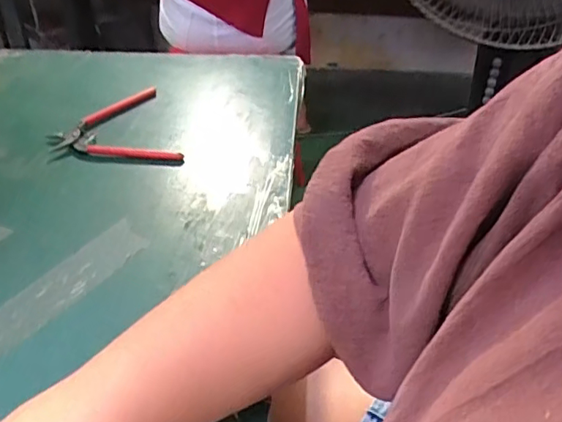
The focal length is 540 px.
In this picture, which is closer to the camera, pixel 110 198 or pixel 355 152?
pixel 355 152

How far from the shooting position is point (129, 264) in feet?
1.425

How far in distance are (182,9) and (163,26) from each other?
0.096 metres

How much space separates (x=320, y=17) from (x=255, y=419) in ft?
6.327

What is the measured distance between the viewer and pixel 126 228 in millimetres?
473

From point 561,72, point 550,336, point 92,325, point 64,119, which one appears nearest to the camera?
point 550,336

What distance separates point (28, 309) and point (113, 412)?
0.612ft

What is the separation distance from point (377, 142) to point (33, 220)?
0.328 meters

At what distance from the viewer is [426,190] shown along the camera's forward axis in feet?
0.811

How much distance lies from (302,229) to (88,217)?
27.2 cm

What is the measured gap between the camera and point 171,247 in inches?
17.89

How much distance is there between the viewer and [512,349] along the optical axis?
0.600 ft

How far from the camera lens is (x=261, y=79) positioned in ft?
2.254

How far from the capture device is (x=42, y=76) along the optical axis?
0.693 metres

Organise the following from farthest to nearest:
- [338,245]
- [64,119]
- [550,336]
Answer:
1. [64,119]
2. [338,245]
3. [550,336]

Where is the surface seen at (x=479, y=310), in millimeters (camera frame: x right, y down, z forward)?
(74, 37, 203)

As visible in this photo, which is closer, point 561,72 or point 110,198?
point 561,72

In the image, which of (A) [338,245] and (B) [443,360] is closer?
(B) [443,360]

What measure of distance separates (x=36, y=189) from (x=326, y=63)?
2.170 meters

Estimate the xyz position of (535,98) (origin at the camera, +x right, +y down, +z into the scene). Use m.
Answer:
(0.098, -0.043, 0.209)

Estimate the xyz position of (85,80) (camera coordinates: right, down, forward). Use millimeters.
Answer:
(-247, -165, 688)

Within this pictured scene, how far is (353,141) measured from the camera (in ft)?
0.993

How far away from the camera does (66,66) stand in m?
0.720
